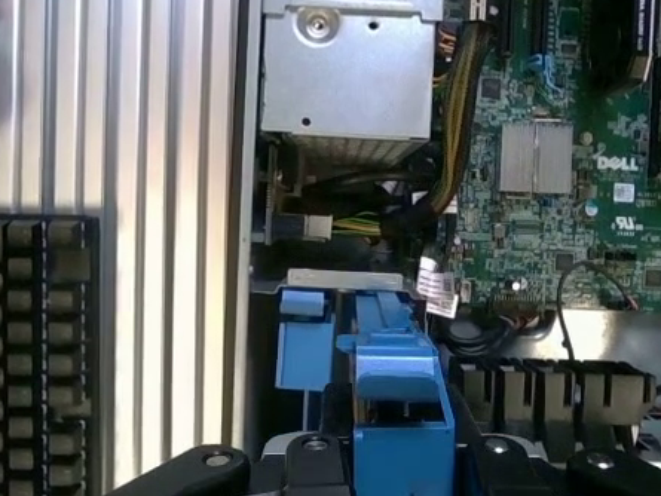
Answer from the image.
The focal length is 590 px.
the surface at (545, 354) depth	38.3 cm
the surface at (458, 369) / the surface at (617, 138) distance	18.3 cm
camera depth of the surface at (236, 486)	10.0 cm
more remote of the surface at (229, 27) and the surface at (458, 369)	the surface at (229, 27)
